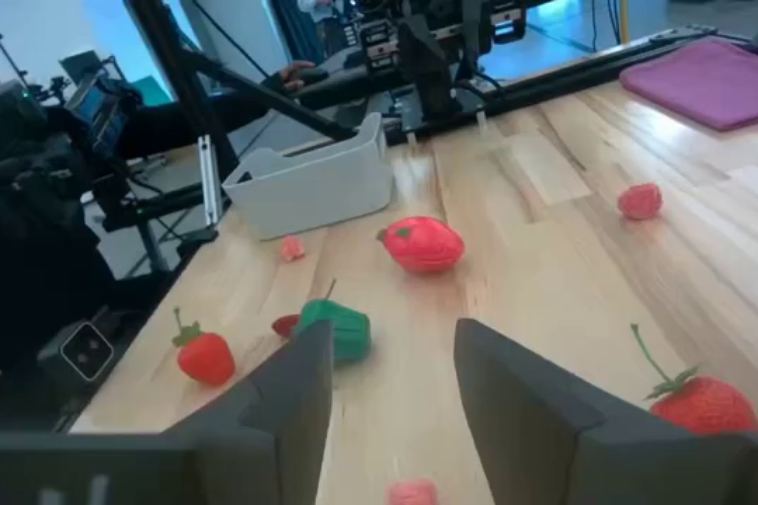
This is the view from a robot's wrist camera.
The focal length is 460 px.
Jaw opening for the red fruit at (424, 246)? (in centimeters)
5.6 centimeters
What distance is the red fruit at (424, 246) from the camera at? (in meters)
Its depth is about 0.369 meters.
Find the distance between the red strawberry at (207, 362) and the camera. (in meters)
About 0.353 meters.
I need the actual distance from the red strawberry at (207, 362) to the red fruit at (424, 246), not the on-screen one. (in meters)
0.195 meters or so.
